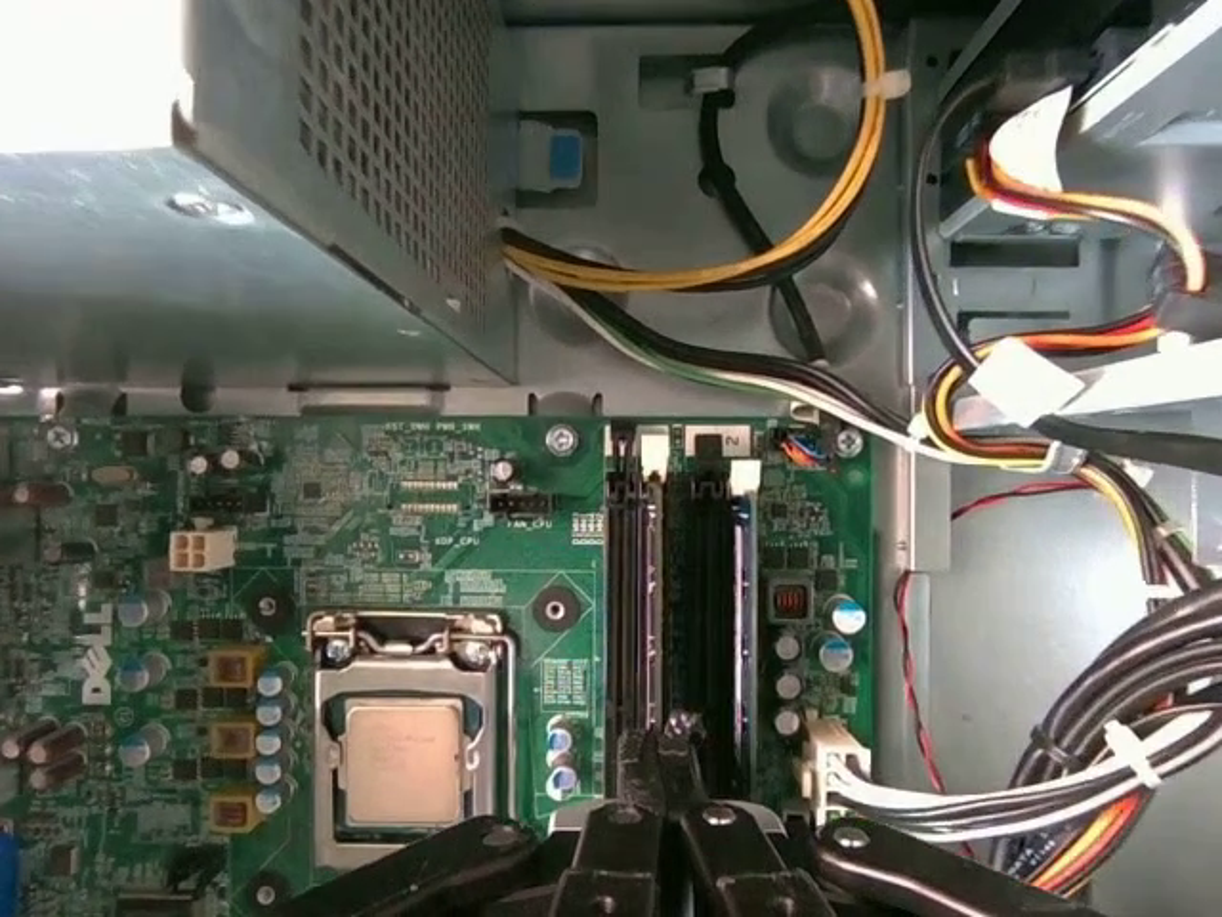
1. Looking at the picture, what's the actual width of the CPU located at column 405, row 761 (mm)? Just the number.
31
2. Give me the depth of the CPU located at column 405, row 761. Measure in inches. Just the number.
7.4
